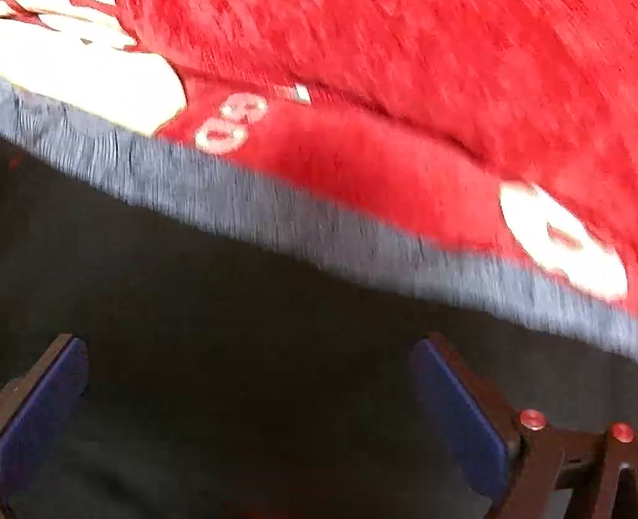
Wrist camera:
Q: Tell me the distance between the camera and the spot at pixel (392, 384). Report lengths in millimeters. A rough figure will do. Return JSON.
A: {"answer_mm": 176}
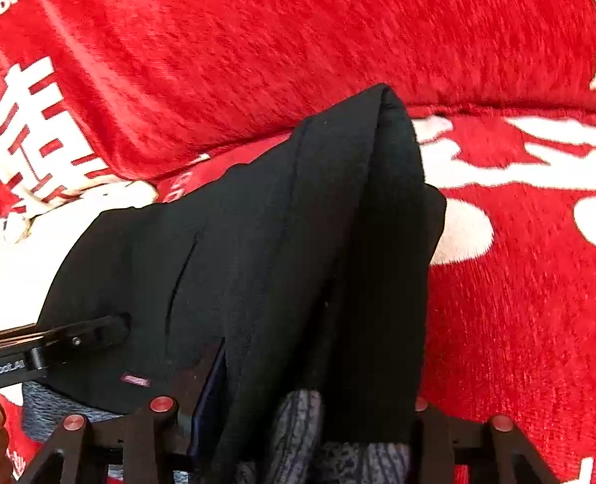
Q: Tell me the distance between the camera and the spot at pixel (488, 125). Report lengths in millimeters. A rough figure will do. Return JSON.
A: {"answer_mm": 234}
